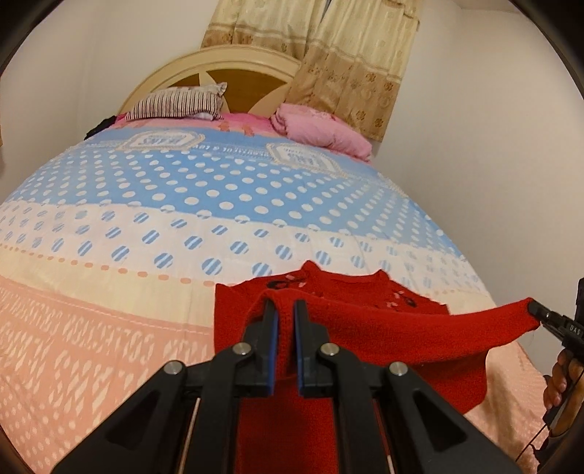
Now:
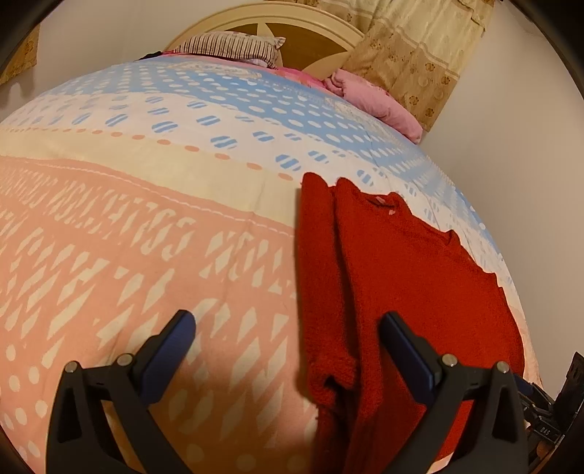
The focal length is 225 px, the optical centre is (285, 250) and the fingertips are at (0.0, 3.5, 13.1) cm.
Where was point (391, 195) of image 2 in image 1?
[304, 267]
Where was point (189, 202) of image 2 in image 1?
[148, 323]
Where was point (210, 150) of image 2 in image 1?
[154, 272]
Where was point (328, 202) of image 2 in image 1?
[233, 302]
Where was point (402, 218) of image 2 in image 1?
[313, 286]
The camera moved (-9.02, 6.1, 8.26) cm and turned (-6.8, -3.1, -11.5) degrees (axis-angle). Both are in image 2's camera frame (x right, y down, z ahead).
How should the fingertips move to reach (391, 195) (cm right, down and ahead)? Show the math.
Match in image 1: (304, 267)
Lens distortion: too large to triangulate
Depth ≈ 25.7 cm
Right of the camera ≈ 13.4 cm
Down from the camera ≈ -6.9 cm
Offset = (right, down, depth) − fingertips = (13.4, -6.9, 25.7) − (0.0, 3.5, 13.1) = (13.4, -10.4, 12.6) cm
Between the fingers? no
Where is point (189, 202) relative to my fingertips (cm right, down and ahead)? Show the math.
Match in image 1: (148, 323)
Lens distortion: too large to triangulate
Depth ≈ 14.8 cm
Right of the camera ≈ -6.9 cm
Down from the camera ≈ -3.4 cm
Offset = (right, down, depth) − fingertips = (-6.9, -3.4, 14.8) − (0.0, 3.5, 13.1) = (-6.9, -6.9, 1.7) cm
Between the fingers? no
